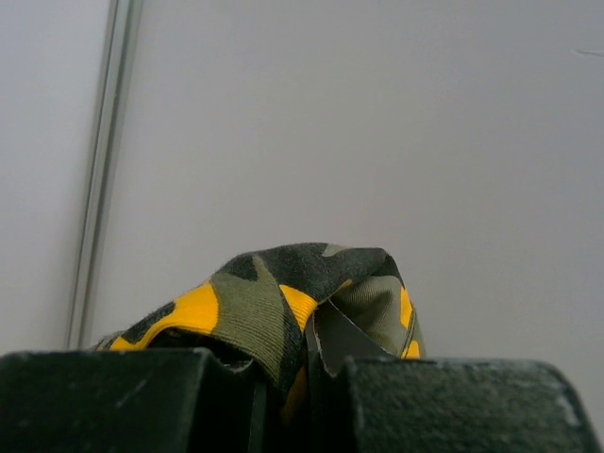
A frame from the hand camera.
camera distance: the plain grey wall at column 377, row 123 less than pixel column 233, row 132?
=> yes
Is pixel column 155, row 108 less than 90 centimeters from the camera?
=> yes
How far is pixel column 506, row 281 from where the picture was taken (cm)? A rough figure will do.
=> ~27 centimeters
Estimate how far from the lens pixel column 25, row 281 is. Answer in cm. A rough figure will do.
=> ~58 centimeters
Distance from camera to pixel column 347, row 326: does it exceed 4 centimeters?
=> yes
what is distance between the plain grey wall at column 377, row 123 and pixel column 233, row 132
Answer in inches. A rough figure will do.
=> ~7 inches
